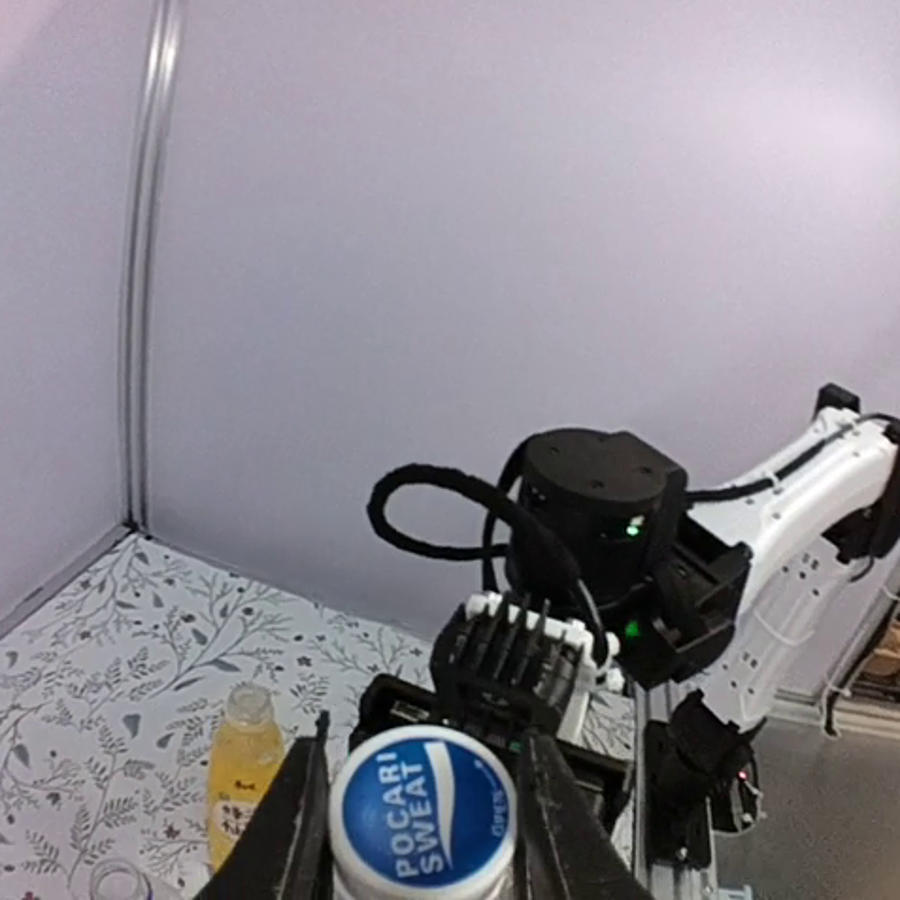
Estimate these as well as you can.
(1) relative to the yellow-liquid bottle, is the cap @ (419, 797) left or right in the picture?
Solution: right
(2) Is the cap @ (419, 797) farther from or closer to the camera than the yellow-liquid bottle? State which.
Solution: closer
